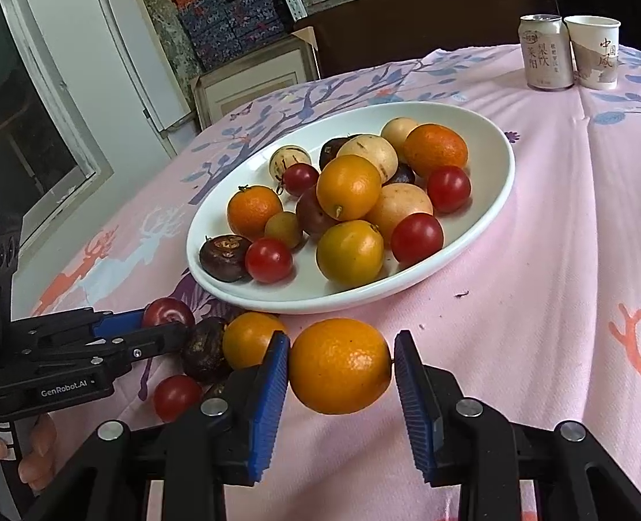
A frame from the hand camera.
I want to know how far the surface at (184, 247) is from the camera. Report lengths in cm. Just the number. 34.5
Camera-to-surface at (50, 365) range? Report lengths in cm. Just the number. 13.7
What's nearer the camera in this picture, the surface at (437, 279) or the surface at (306, 351)? surface at (306, 351)
